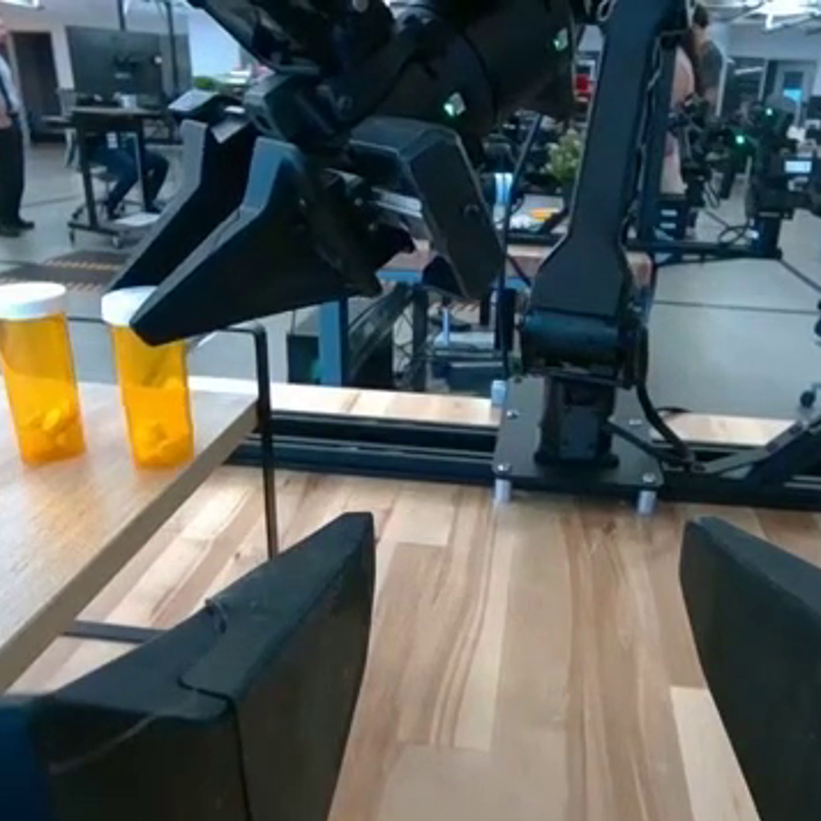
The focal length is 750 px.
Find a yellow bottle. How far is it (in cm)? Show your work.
Pixel: (21, 307)
Edge pixels: (20, 285), (45, 463)
Size in the image = √((45 − 20)² + (463 − 285)²) = 180 px
True size ≈ 6.5 cm
Distance from the camera = focal length × true size / size in the image = 750 × 6.5 / 180 = 27.1 cm
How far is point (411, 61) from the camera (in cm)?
25.5
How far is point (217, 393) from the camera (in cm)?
34.3
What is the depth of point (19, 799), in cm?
3.5
